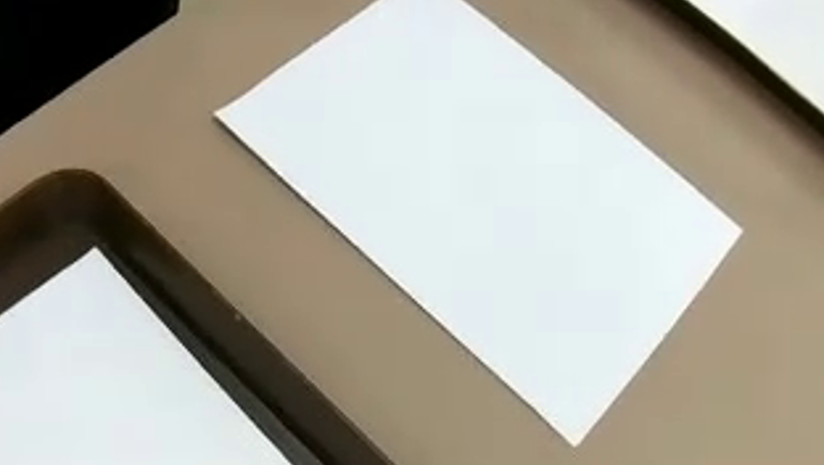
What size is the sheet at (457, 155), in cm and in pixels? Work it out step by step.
Real span ≈ 29.4 cm
Edges: (327, 37), (659, 339)
Span in the image = √((659 - 327)² + (339 - 37)²) = 449 px
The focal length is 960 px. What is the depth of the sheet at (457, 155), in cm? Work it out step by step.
Depth = focal length × real span / span in the image = 960 × 29.4 / 449 = 62.9 cm
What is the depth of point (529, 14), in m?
0.667
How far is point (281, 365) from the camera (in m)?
0.497
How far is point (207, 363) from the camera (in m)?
0.517
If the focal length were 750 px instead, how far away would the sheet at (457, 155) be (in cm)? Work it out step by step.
Depth = focal length × real span / span in the image = 750 × 29.4 / 449 = 49.1 cm
